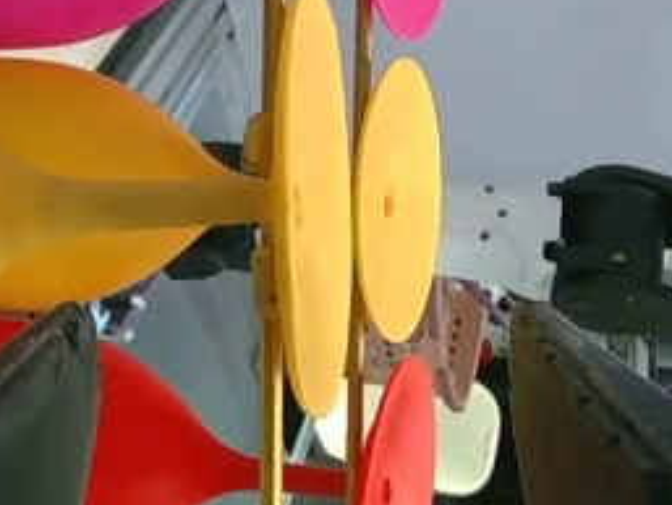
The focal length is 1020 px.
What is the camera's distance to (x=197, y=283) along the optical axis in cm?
93.5

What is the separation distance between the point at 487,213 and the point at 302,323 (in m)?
0.483

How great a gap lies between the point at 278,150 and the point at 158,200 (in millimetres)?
23

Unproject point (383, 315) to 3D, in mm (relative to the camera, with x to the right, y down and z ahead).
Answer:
(12, 16, 263)

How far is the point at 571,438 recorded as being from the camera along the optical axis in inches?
4.46

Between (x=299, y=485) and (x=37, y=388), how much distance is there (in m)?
0.184

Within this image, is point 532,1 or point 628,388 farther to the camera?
point 532,1

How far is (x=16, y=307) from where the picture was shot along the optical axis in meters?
0.317

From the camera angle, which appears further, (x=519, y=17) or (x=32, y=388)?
(x=519, y=17)

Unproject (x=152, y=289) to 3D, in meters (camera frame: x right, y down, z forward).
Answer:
(-0.153, 0.030, 0.850)

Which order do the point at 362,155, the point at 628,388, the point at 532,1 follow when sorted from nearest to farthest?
1. the point at 628,388
2. the point at 362,155
3. the point at 532,1

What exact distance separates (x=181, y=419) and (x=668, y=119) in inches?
28.92

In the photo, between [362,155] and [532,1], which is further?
[532,1]

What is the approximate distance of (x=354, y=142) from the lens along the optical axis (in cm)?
25.3

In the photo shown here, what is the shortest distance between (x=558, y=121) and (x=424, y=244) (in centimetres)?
69.7

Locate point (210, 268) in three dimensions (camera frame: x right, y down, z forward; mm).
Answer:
(-84, 10, 682)

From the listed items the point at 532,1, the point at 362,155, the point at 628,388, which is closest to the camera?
the point at 628,388

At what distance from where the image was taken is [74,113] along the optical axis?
28.8 cm

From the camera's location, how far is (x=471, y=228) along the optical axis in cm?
65.1

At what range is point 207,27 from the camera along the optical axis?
0.941 metres

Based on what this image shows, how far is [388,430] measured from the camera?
0.280 metres

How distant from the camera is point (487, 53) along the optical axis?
927 mm

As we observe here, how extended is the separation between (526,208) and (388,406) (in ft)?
1.291
